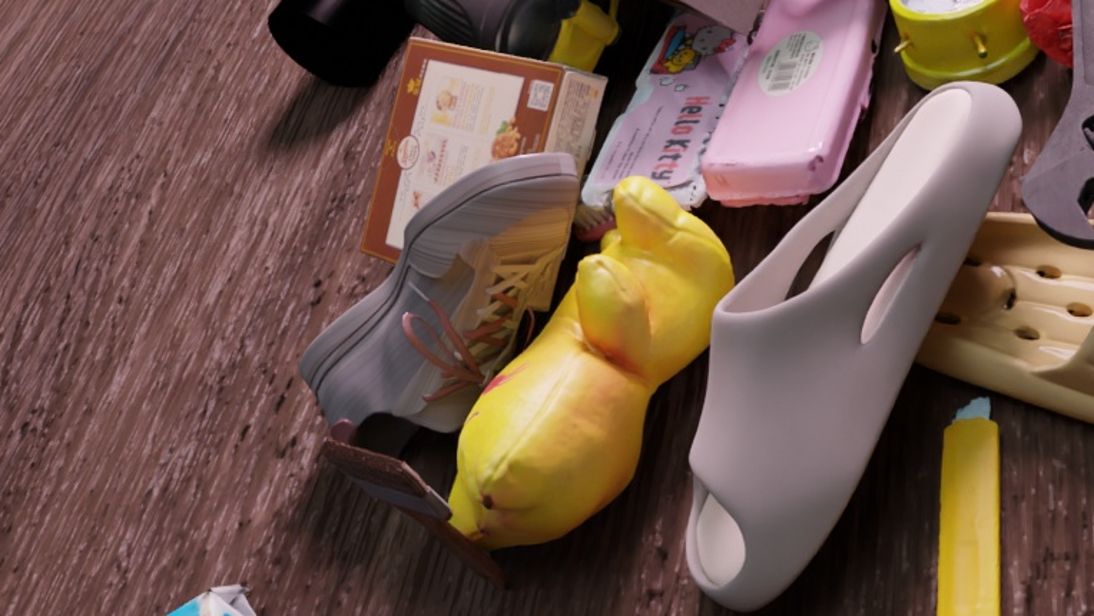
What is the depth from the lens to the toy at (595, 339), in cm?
66.3
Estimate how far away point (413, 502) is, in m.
0.60
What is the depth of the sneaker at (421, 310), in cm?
69.4
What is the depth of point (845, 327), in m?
0.55
